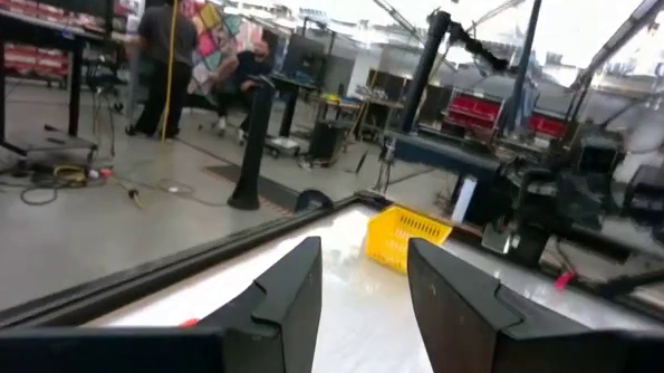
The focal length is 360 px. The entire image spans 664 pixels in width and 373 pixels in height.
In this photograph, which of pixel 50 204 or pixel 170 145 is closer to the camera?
pixel 50 204

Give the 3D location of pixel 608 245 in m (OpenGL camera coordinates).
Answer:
(0.712, -0.151, -0.916)

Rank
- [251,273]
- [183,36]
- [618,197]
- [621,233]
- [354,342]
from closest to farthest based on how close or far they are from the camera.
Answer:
[354,342], [251,273], [618,197], [621,233], [183,36]

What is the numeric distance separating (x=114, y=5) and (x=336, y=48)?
2687 mm

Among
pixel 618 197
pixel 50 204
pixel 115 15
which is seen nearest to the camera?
pixel 618 197

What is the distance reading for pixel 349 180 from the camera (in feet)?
14.974

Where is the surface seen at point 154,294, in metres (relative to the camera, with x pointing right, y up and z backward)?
(-0.181, -0.110, -0.367)

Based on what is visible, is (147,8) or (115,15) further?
(147,8)

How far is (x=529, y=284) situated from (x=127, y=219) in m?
2.364

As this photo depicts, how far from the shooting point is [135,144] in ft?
12.707

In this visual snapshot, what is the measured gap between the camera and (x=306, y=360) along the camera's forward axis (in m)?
0.080

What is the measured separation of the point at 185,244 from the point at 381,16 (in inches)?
156.95

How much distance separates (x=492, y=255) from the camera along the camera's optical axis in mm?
721

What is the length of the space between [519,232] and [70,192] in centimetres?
278.9

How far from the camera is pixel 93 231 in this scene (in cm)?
206.7

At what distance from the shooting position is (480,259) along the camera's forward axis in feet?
2.246

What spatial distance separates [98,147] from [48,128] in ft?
1.366

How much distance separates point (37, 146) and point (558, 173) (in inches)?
135.91

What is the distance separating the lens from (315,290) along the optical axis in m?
0.088

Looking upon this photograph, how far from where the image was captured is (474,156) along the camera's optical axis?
107.3 centimetres

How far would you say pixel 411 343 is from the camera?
1.286 ft

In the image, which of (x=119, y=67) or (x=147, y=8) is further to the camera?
(x=119, y=67)

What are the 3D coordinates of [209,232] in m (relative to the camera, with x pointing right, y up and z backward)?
(-0.826, -0.312, -2.432)
